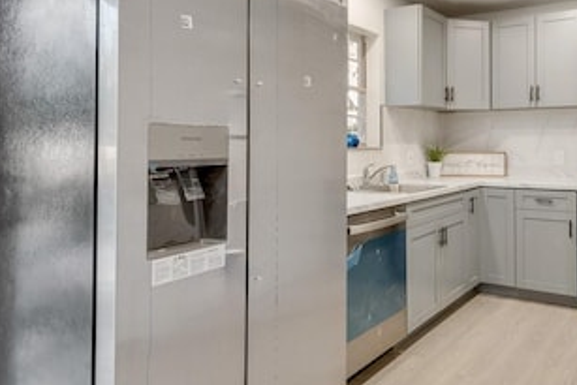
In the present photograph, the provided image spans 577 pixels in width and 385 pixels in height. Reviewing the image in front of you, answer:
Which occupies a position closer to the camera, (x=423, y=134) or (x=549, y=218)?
(x=549, y=218)

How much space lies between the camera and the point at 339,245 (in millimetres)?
2060

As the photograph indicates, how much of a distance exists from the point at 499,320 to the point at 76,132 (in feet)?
9.67

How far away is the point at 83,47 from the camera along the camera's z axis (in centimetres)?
142

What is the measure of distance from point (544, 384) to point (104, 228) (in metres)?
2.24

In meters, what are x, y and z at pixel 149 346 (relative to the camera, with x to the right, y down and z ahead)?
(-0.33, 0.40, 1.47)

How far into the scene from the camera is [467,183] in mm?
3665

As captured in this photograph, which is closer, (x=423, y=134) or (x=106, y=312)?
(x=106, y=312)

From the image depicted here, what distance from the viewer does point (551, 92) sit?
142 inches

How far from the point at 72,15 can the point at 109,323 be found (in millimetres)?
809

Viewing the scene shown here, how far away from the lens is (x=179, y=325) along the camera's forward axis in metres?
1.54

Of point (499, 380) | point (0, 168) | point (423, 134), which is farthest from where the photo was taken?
point (423, 134)

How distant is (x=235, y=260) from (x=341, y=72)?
2.87 ft

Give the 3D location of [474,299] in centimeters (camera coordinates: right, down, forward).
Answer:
(151, 87, 377)

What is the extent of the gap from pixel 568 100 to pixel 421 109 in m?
1.31

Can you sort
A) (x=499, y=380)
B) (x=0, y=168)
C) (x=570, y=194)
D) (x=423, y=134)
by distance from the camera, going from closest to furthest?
(x=0, y=168) < (x=499, y=380) < (x=570, y=194) < (x=423, y=134)

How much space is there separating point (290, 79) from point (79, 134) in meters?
0.68

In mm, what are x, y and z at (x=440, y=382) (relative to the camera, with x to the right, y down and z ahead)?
(827, 1004, 2576)

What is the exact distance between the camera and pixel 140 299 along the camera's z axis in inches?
56.9

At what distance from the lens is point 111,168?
4.51 feet

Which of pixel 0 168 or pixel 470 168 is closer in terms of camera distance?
pixel 0 168

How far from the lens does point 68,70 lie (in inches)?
57.8

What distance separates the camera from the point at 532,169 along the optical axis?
4072mm
